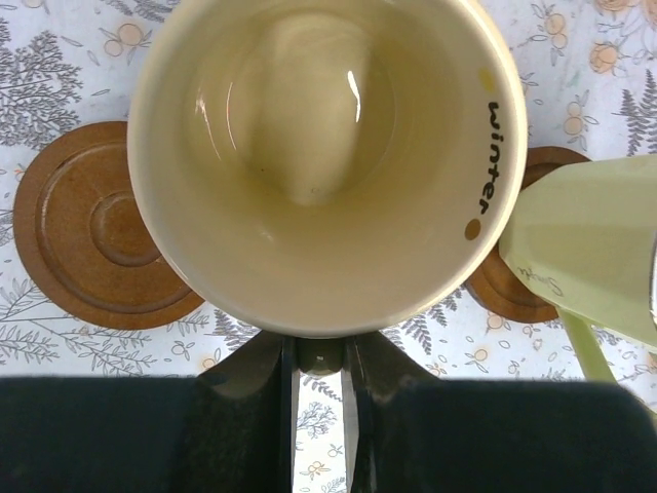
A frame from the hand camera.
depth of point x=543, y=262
186 mm
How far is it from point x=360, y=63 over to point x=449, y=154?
43 mm
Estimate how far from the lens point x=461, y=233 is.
91 mm
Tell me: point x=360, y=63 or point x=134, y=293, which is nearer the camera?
point x=360, y=63
